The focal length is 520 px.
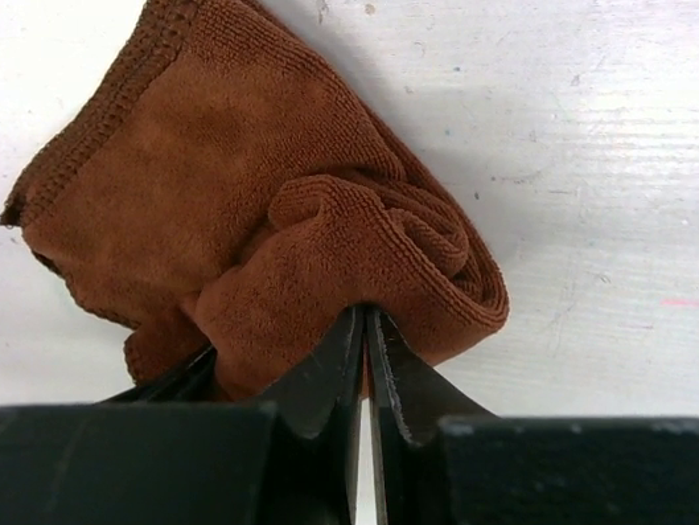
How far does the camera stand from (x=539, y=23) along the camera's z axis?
14.4 centimetres

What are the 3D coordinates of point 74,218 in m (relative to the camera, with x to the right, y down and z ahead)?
(-0.107, -0.017, 0.205)

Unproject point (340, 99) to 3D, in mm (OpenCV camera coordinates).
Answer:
(-3, -49, 158)

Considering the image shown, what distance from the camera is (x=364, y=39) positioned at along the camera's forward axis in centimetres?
15.9

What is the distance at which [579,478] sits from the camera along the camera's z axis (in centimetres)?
3.1

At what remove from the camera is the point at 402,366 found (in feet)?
0.318

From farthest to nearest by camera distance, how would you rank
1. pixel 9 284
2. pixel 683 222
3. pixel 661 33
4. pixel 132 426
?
pixel 9 284 → pixel 683 222 → pixel 661 33 → pixel 132 426

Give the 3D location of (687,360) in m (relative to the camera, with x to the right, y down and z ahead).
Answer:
(0.125, 0.036, 0.186)

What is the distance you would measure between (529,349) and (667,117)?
0.097 metres

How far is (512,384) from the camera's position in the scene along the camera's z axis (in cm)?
21.3

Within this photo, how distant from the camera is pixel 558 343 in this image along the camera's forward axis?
0.197 metres

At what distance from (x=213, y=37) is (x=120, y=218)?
81mm

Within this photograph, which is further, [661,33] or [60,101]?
[60,101]

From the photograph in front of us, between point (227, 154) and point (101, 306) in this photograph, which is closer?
point (227, 154)

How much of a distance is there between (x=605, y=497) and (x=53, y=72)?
223 millimetres

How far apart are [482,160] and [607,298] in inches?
2.68

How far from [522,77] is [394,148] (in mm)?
44

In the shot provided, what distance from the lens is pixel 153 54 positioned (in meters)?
0.167

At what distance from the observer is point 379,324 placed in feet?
0.409

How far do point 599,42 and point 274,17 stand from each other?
96 millimetres

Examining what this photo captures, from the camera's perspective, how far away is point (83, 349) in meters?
0.276

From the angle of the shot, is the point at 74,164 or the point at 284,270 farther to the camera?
the point at 74,164

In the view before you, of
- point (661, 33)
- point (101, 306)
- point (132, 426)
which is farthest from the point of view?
point (101, 306)
